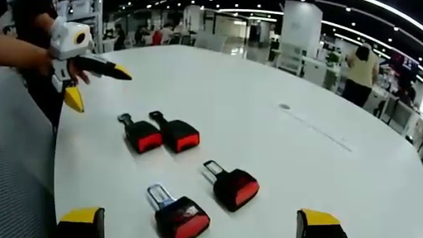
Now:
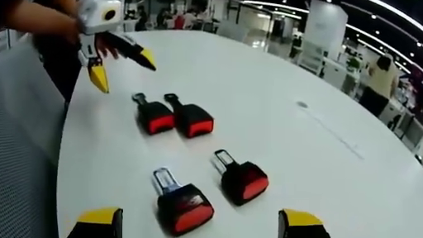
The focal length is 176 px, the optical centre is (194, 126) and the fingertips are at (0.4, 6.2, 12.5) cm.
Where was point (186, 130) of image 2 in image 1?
[173, 145]
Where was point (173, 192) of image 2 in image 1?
[168, 206]
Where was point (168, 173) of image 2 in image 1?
[162, 188]
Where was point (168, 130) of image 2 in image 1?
[157, 148]
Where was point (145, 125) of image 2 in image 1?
[134, 144]
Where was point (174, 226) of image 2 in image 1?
out of view
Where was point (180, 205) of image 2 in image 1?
[176, 217]
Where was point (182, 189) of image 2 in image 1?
[177, 202]
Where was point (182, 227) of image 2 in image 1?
out of view
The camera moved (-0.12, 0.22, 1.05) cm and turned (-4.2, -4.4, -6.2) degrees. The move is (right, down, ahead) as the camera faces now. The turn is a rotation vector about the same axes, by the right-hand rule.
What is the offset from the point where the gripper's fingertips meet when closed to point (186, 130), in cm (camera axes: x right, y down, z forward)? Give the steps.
Same point in image 1: (173, 145)
Lens distortion: small
Corrected for the turn = (173, 145) rotated by (4.2, 4.4, 6.2) degrees = (185, 130)
Disparity in x = 185 - 186 = -1 px, too small to triangulate
Depth by eye ≈ 28.7 cm
Right of the camera = (x - centre x) · depth / focal length = (186 - 194) · 28.7 / 176 = -1.3 cm
Down from the camera = (y - centre y) · depth / focal length = (130 - 126) · 28.7 / 176 = 0.7 cm
From the fingertips = (right, down, depth) - fingertips = (-1.3, 0.7, 28.7) - (0.4, 6.2, 12.5) = (-1.7, -5.5, 16.2) cm
Would closing now pinch that exact spot? no
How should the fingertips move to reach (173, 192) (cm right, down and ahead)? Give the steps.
Same point in image 1: (168, 206)
Lens distortion: small
Corrected for the turn = (168, 206) rotated by (4.2, 4.4, 6.2) degrees = (175, 188)
Disparity in y = 188 - 192 = -4 px, too small to triangulate
Depth by eye ≈ 18.0 cm
Right of the camera ≈ -2.3 cm
Down from the camera ≈ 7.1 cm
From the fingertips = (right, down, depth) - fingertips = (-2.3, 7.1, 18.0) - (0.4, 6.2, 12.5) = (-2.7, 0.9, 5.5) cm
Would closing now pinch that exact spot? no
